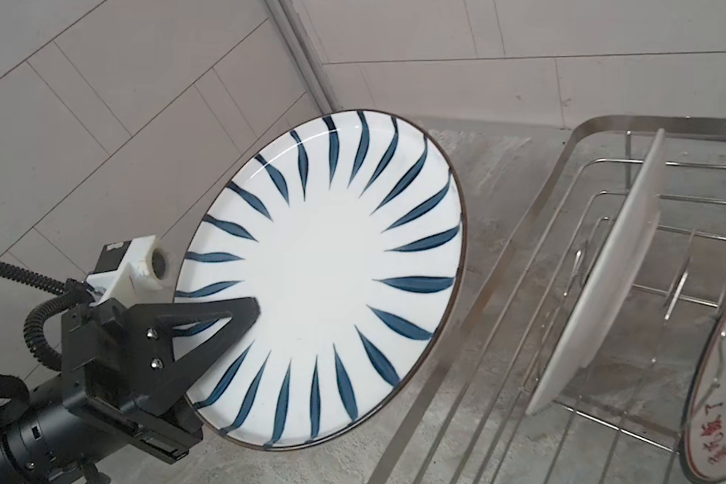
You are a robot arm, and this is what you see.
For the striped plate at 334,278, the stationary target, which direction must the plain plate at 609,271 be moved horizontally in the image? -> Left
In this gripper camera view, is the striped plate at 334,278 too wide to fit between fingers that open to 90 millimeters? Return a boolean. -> True
